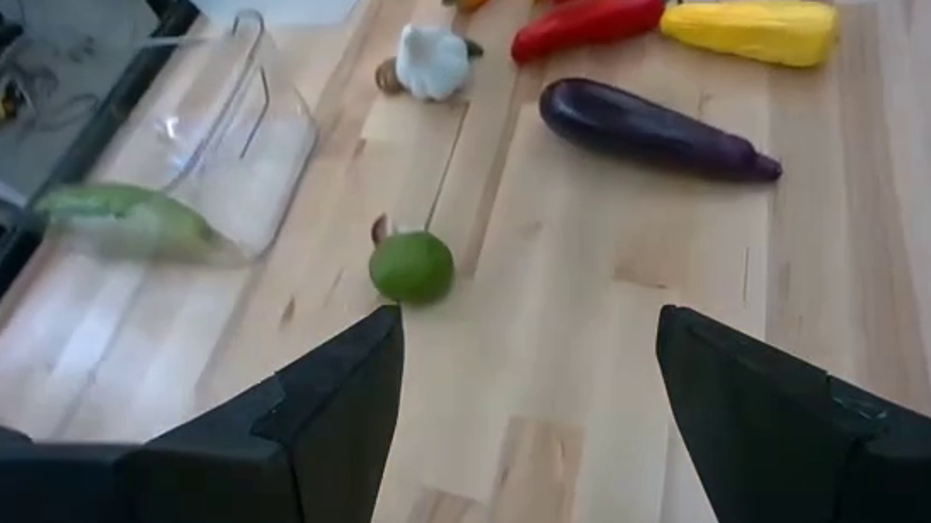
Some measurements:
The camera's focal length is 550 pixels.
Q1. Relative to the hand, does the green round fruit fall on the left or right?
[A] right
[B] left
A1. [B] left

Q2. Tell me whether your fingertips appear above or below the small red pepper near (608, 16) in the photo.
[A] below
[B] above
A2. [A] below

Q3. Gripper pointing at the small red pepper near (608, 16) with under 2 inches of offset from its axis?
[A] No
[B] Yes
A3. [A] No

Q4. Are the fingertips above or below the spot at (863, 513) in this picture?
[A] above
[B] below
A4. [A] above

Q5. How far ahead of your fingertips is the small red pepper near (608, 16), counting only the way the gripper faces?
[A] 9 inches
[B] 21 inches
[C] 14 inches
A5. [C] 14 inches

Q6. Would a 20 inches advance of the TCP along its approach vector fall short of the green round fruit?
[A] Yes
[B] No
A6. [B] No

